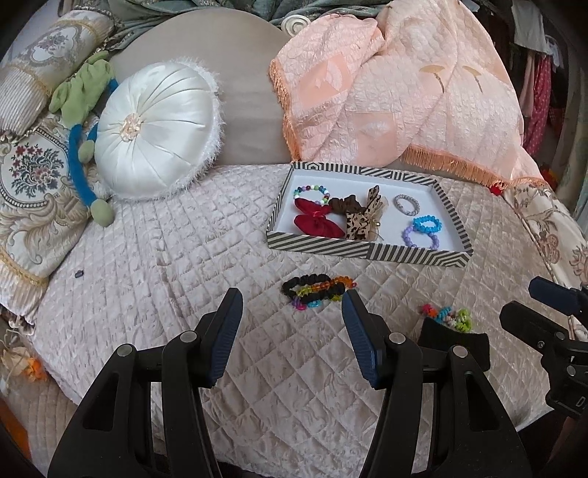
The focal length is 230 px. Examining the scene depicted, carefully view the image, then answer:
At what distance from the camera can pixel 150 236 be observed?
1.226 feet

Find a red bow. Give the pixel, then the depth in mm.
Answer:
(315,222), 340 mm

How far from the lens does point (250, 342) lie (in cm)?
23.7

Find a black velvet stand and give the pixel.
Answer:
[454, 342]

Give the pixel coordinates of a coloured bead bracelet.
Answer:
[315, 289]

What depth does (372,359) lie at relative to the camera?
6.9 centimetres

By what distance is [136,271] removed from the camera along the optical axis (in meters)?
0.315

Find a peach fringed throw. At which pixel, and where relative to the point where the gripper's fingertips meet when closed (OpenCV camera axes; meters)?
(397, 91), offset (0.253, -0.390, 0.279)

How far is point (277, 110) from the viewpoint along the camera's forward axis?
502 millimetres

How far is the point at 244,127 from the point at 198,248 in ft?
1.201

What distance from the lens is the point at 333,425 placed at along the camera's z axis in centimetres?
16.8

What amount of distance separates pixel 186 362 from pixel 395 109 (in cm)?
57.4

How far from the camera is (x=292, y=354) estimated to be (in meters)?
0.225

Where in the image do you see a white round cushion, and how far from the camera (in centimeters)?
(158, 128), 39.4 centimeters

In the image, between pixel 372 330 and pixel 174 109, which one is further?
pixel 174 109

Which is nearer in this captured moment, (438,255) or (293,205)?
(438,255)

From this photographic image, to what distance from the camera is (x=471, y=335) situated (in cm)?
18.3

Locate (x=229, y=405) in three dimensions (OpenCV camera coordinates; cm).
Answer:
(-6.5, 17.2, 18.6)

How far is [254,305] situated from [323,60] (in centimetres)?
52.5

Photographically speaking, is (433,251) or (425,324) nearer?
(425,324)

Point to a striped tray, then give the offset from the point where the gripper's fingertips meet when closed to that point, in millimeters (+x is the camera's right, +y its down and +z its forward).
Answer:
[367, 252], offset (108, -19, 178)

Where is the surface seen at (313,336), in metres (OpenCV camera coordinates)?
(0.025, 0.108, 0.241)

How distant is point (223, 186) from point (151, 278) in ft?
0.869
